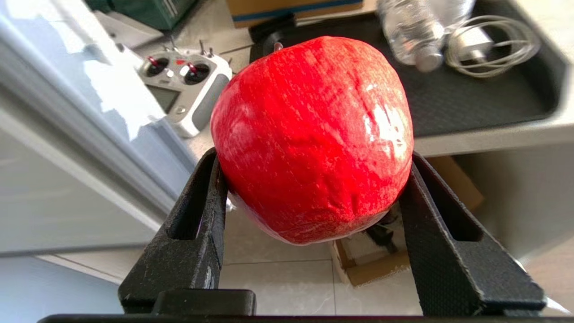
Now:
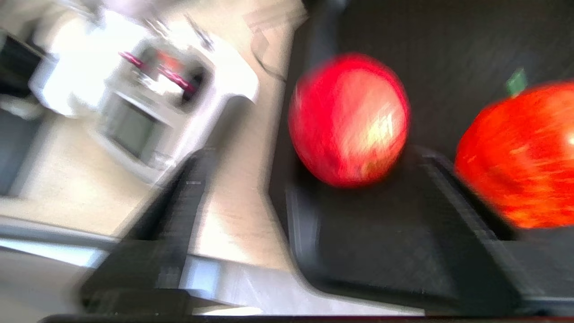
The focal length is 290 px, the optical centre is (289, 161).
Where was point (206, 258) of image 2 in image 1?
hidden
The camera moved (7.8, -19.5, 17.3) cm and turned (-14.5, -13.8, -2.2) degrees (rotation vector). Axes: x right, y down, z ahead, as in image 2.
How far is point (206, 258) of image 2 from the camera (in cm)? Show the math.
Match in image 1: hidden, so can't triangulate
Depth by eye ≈ 27.8 cm
